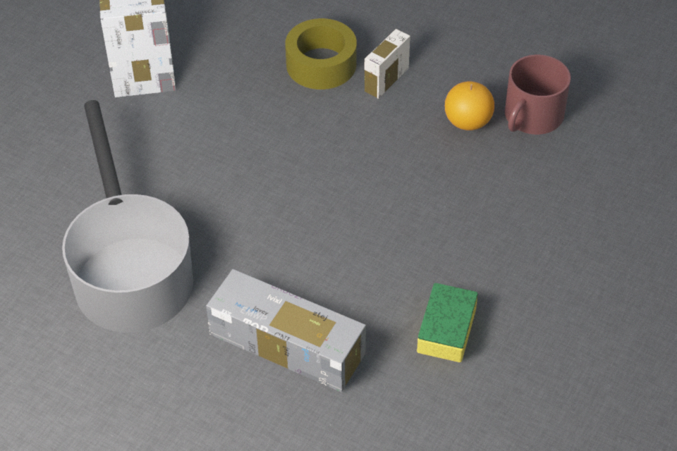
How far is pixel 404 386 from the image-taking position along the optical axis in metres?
1.854

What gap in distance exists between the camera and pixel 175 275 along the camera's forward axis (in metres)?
1.869

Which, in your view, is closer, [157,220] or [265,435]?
[265,435]

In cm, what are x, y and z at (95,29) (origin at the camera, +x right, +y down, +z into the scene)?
(-39.8, -32.2, 230.0)

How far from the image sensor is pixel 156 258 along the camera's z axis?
78.30 inches

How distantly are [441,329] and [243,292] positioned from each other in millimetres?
268

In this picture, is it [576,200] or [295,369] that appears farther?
[576,200]

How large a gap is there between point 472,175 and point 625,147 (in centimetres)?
24.0

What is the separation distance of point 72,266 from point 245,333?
0.269 metres

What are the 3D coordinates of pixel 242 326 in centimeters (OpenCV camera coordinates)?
(-12.6, 13.3, 185.0)

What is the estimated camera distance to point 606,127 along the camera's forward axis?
2152 millimetres

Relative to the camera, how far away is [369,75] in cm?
216.9

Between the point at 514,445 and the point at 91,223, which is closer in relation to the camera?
the point at 514,445

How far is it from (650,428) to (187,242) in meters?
0.657

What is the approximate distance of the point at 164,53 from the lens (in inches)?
84.44

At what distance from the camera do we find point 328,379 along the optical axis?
1.841 m

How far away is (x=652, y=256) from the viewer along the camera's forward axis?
1.991m
